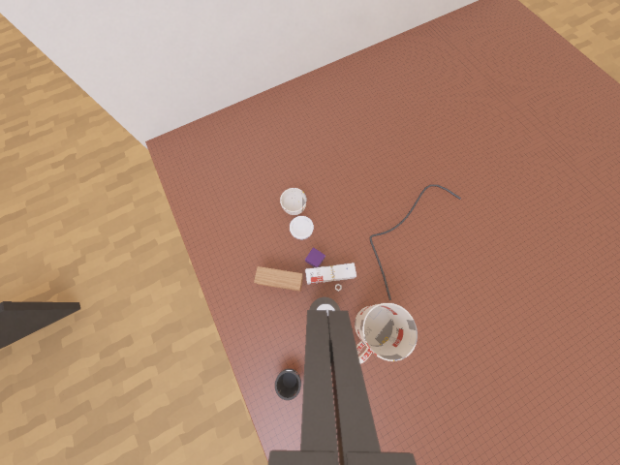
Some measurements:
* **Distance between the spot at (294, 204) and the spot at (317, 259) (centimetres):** 14.3
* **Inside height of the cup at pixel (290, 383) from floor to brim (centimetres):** 3.0
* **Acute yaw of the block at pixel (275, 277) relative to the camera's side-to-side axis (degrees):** 9
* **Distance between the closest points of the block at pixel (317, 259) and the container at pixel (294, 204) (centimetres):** 8.8
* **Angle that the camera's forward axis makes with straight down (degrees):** 17
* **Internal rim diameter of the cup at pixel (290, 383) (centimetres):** 3.9
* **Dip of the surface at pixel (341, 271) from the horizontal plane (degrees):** 0
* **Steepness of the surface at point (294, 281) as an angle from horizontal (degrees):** 0
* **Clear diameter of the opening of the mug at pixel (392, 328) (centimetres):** 8.0
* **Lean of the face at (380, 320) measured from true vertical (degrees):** 90
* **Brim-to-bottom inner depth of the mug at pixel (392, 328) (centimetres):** 10.3
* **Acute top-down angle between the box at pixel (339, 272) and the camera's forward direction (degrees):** 87
